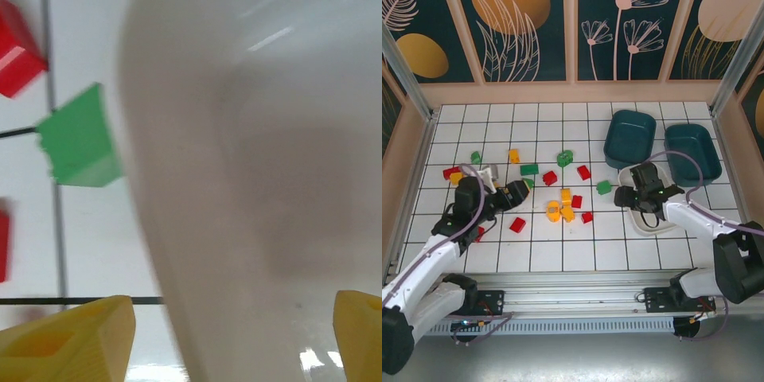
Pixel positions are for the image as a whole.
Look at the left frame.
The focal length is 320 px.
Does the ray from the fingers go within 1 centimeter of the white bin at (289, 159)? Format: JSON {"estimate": false}
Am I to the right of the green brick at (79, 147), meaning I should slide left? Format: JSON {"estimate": true}
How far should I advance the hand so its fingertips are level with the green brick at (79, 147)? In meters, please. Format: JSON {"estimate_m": 0.064}
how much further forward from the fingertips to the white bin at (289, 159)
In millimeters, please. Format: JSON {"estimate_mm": 69}
